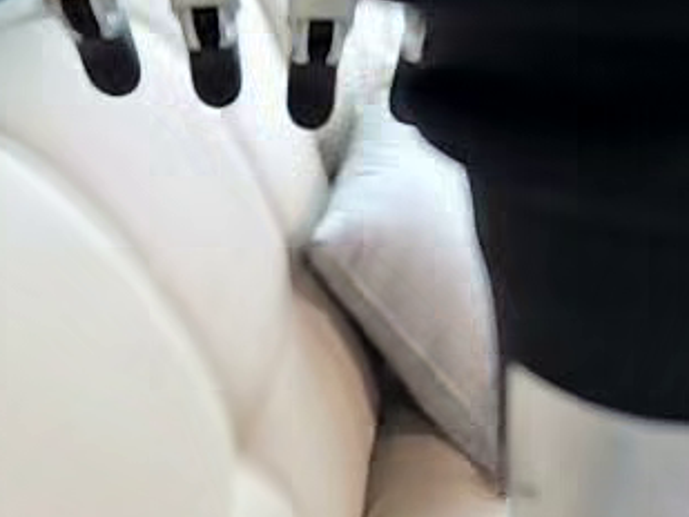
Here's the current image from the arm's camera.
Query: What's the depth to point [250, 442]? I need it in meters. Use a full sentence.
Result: The range from the camera to point [250, 442] is 0.494 m.
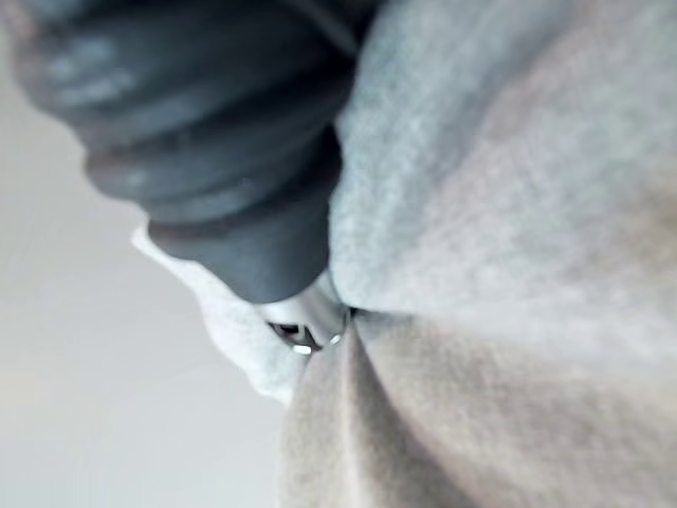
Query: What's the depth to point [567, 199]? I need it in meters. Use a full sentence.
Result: The range from the camera to point [567, 199] is 0.050 m.
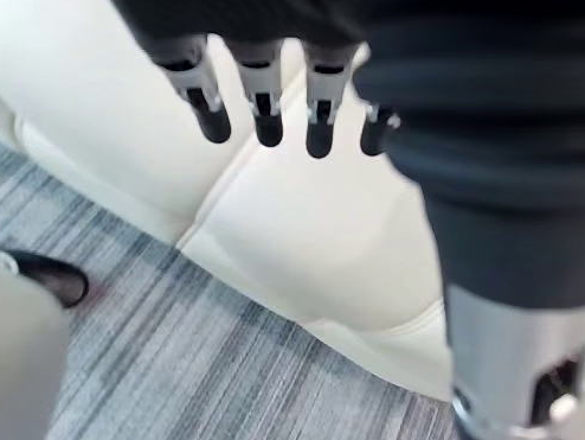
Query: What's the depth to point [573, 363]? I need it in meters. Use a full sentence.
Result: The range from the camera to point [573, 363] is 0.061 m.
